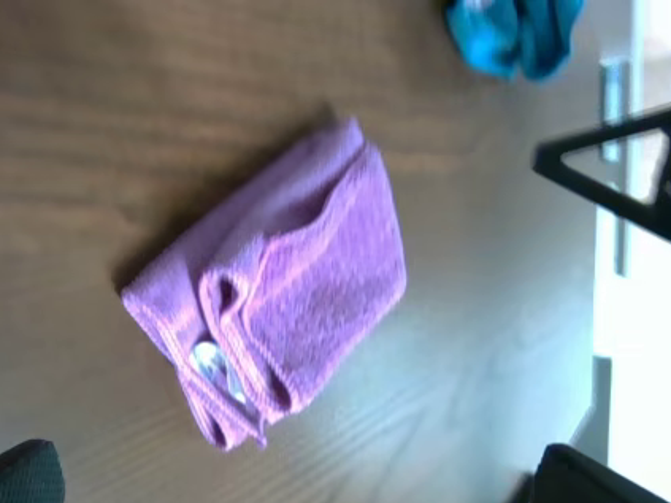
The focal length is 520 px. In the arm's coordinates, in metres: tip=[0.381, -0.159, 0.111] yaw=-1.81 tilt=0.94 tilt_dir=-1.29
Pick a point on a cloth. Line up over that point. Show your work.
Cloth: pixel (276, 283)
Where the gripper would land: (8, 371)
Error right in the image ≈ 0.097 m
Error up in the image ≈ 0.030 m
Image right, in the arm's axes = (cos(yaw), sin(yaw)) = (cos(-1.81), sin(-1.81)) = (-0.237, -0.972)
Image up, in the arm's axes = (-sin(yaw), cos(yaw)) = (0.972, -0.237)
Move = error right × image right + error up × image up = 0.097 × (-0.237, -0.972) + 0.030 × (0.972, -0.237) = (0.006, -0.101) m
Goal = tip + move = (0.381, -0.159) + (0.006, -0.101) = (0.387, -0.260) m
Length of the move = √(0.006² + (-0.101)²) = 0.101 m
Lined up before moving (within 0.02 m)? 0.101 ≥ 0.02, so no
